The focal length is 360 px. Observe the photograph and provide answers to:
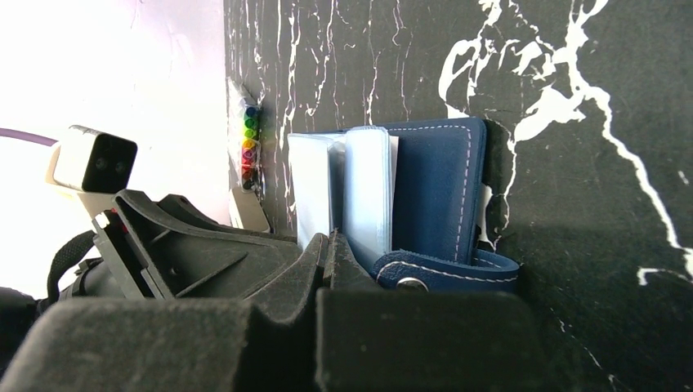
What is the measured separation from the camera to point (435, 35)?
12.7 centimetres

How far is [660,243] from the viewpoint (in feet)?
0.23

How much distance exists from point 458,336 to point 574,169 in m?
0.07

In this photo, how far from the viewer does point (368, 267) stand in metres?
0.12

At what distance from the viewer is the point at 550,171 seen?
91 millimetres

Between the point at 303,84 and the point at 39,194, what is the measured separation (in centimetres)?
55.7

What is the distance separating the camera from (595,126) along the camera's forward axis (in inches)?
3.16

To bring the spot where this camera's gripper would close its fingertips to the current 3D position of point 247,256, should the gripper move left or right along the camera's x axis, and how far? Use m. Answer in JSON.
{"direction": "left", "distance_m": 0.056}

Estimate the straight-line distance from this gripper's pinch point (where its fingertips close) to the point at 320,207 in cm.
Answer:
1.5

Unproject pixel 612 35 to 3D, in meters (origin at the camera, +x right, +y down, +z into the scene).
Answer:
(0.058, -0.036, 0.076)

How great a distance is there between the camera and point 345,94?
0.641 feet

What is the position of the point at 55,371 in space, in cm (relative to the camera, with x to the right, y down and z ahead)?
(-2.4, 1.4, 2.9)

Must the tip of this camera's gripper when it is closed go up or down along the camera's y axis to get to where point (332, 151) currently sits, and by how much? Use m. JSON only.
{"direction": "up", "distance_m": 0.037}

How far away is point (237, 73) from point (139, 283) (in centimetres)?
36.5

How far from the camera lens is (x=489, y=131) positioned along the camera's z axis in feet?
0.35

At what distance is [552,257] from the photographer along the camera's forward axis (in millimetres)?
91

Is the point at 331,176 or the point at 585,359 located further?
the point at 331,176

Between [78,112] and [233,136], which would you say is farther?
[78,112]

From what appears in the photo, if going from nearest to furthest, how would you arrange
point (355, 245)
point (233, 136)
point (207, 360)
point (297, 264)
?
point (207, 360)
point (297, 264)
point (355, 245)
point (233, 136)

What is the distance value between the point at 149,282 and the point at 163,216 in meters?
0.04

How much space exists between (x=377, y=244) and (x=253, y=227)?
260mm

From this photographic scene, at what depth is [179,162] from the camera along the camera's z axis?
0.64 m

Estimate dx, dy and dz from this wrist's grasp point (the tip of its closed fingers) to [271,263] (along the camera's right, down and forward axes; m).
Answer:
(-0.040, 0.023, 0.076)

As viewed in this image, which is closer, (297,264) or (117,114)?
(297,264)

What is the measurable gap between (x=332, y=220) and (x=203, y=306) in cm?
11.2

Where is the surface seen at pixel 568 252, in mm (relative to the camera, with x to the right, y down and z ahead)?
(55, 13, 87)

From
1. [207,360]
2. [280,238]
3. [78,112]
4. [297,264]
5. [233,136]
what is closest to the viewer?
[207,360]
